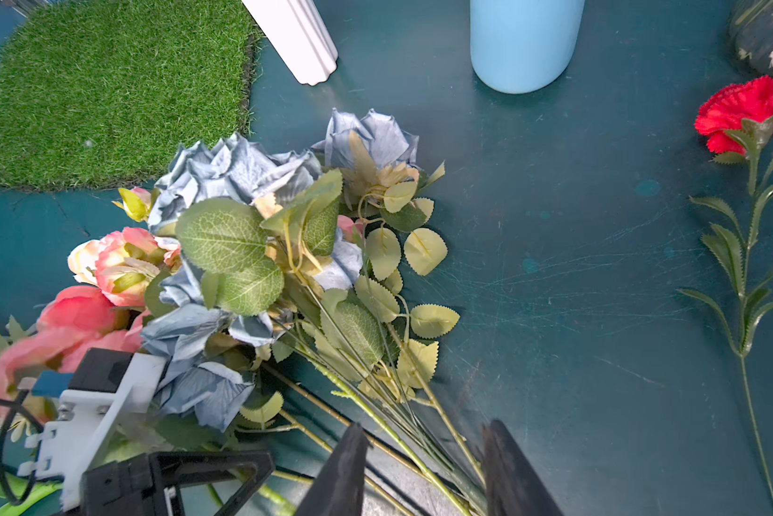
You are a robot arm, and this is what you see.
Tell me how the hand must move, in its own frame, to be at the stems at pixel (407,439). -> 1.0 centimetres left; 14.2 centimetres down; 10.7 centimetres forward
